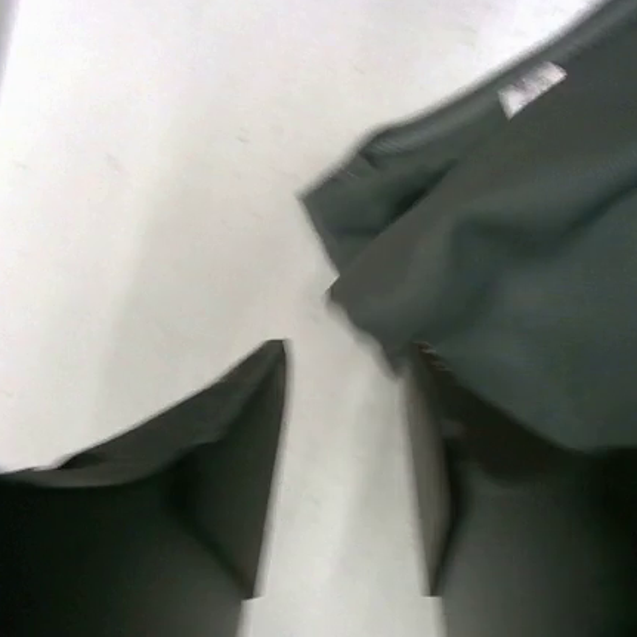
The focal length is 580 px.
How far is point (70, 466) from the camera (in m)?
0.07
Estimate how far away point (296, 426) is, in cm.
24.7
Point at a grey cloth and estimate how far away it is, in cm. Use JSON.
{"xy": [615, 256], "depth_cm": 18.7}
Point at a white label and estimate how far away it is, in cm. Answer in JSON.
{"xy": [546, 76], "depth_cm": 19.8}
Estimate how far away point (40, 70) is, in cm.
27.4
